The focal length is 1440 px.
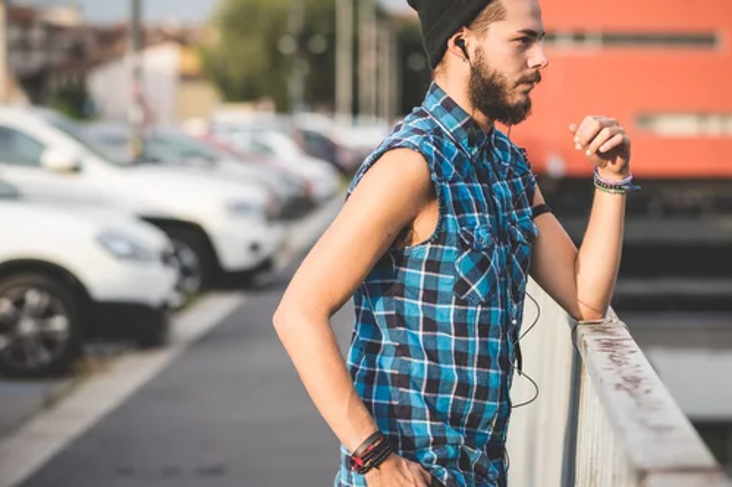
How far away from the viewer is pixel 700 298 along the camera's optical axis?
136ft

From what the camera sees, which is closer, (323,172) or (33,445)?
(33,445)

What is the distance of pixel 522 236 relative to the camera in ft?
8.95

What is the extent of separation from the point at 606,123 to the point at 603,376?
22.9 inches

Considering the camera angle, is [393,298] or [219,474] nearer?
[393,298]

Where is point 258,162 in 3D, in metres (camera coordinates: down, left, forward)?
(-1.34, 1.76, 23.81)

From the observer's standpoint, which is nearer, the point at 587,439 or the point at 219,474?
the point at 587,439

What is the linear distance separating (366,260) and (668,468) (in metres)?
0.80

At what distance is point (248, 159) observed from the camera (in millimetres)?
22141

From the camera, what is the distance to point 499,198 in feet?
8.81

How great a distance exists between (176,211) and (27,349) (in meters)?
4.08

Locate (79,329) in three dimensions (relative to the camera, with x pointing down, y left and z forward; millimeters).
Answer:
(566, 1887, 9549)

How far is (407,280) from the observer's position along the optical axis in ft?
8.32

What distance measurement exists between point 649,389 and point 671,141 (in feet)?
135

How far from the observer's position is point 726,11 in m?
41.8

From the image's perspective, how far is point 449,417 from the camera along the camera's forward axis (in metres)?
2.54

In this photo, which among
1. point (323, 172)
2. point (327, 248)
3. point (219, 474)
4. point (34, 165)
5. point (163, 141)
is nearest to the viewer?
point (327, 248)

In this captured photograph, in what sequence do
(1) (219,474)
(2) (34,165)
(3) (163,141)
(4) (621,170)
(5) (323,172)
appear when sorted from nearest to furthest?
(4) (621,170)
(1) (219,474)
(2) (34,165)
(3) (163,141)
(5) (323,172)

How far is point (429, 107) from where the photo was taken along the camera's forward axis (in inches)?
104

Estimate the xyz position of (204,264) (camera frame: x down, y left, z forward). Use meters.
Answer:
(0.21, 1.59, 14.26)

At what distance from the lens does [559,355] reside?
11.2 ft

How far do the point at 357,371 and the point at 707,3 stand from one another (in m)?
40.9

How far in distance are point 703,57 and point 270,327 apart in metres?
32.3
